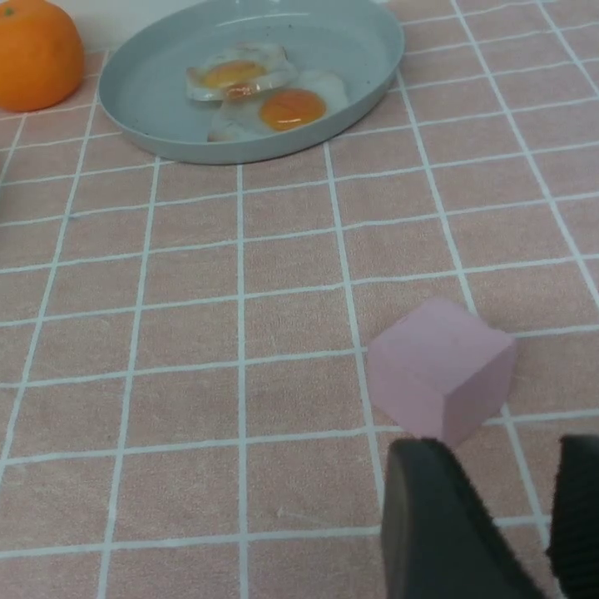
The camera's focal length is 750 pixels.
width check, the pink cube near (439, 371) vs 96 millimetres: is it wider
no
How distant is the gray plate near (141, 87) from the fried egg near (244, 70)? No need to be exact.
76 millimetres
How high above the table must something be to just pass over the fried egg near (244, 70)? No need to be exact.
16 millimetres
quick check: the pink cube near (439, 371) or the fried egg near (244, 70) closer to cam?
the pink cube
